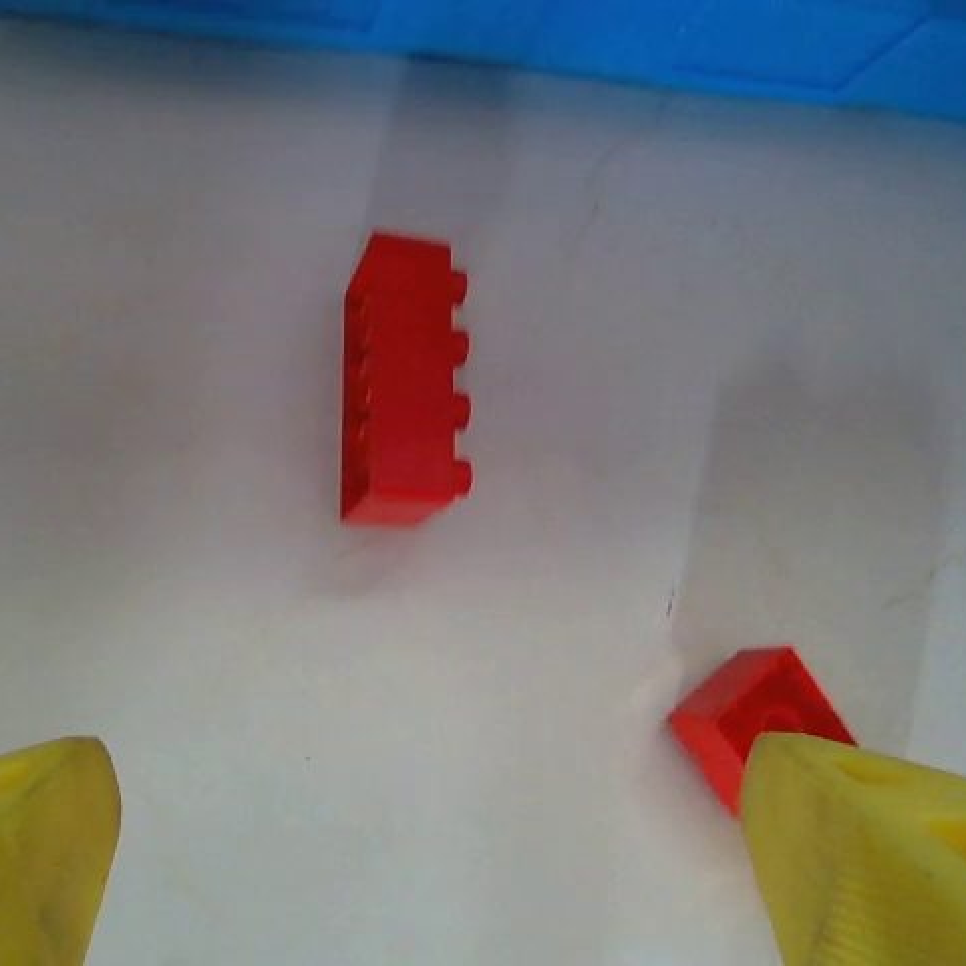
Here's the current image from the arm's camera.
Query: To slide the small red brick at [761, 715] horizontally in the image until it touches the long red brick at [405, 409], which way does the small red brick at [761, 715] move, left or right? Format: JSON
Result: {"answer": "left"}
Query: In a photo editor, should I drag the small red brick at [761, 715] left or right to bring it horizontally closer to the long red brick at [405, 409]? Format: JSON
Result: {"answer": "left"}
Query: Once the picture is rotated 180 degrees, which would have the larger top-origin y pixel value, the small red brick at [761, 715] or the long red brick at [405, 409]? Format: JSON
Result: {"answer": "the long red brick"}
Query: Which has less clearance from the photo's top edge, the long red brick at [405, 409] or the small red brick at [761, 715]? Format: JSON
Result: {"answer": "the long red brick"}
